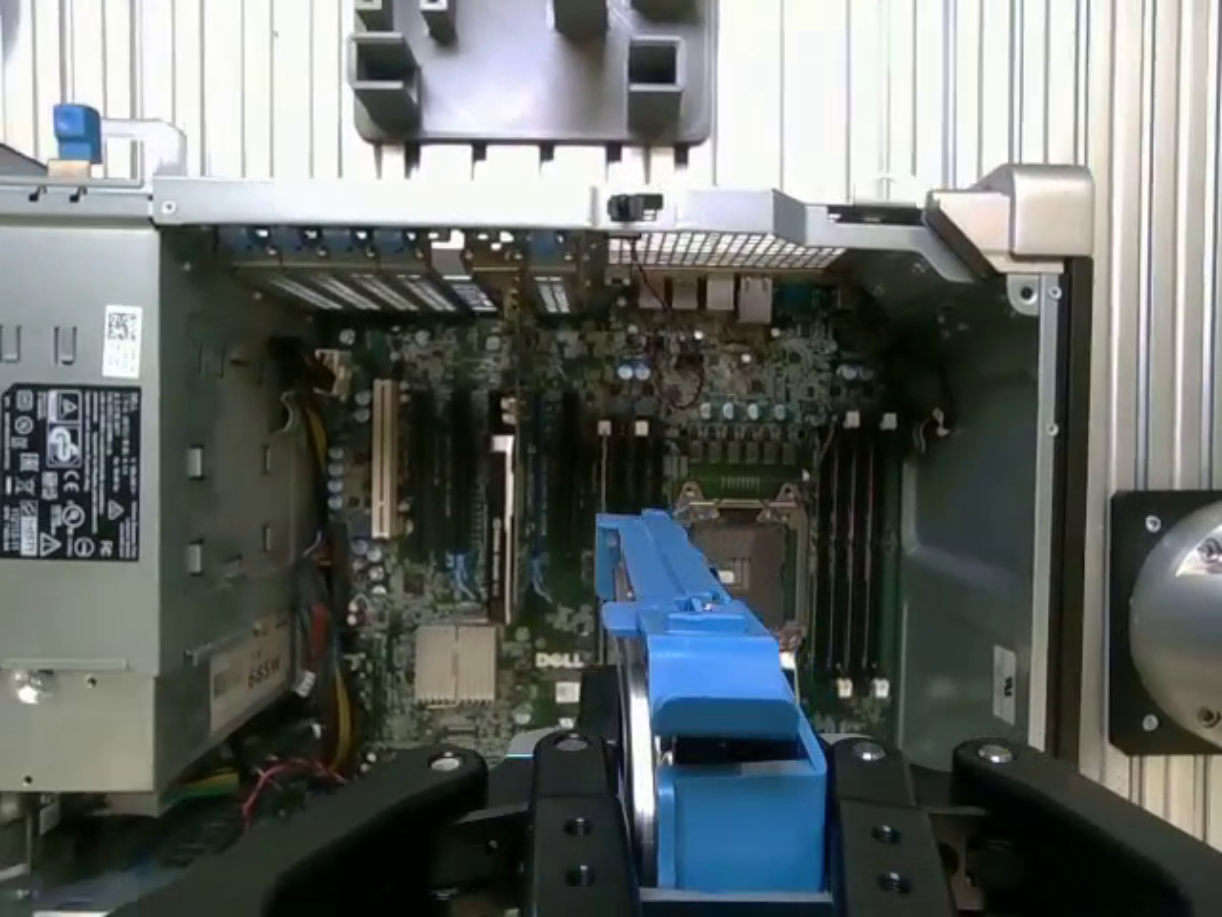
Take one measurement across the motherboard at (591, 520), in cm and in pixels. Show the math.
True size ≈ 30.1 cm
Edge pixels: (341, 539), (878, 499)
Apparent size = √((878 - 341)² + (539 - 499)²) = 538 px
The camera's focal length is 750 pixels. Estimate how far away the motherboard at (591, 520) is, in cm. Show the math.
Depth = focal length × true size / apparent size = 750 × 30.1 / 538 = 42.0 cm
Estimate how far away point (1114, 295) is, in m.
0.445
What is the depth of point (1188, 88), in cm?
44.4
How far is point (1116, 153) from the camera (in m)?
0.444
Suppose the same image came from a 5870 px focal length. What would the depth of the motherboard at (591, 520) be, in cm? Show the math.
Depth = focal length × true size / apparent size = 5870 × 30.1 / 538 = 328.4 cm
